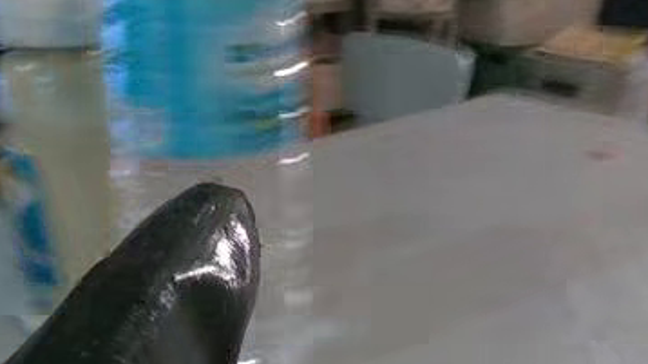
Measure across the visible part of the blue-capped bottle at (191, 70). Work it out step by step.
Actual size ≈ 6.5 cm
Edges: (105, 73), (306, 67)
Apparent size = sqrt((306 - 105)^2 + (73 - 67)^2) = 201 px
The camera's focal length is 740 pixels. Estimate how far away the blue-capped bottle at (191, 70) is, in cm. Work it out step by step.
Depth = focal length * actual size / apparent size = 740 * 6.5 / 201 = 23.9 cm
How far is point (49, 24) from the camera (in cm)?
26.4
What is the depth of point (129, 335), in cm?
6.4
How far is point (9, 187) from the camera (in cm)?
27.1
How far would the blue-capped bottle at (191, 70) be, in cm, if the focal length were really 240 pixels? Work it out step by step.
Depth = focal length * actual size / apparent size = 240 * 6.5 / 201 = 7.8 cm
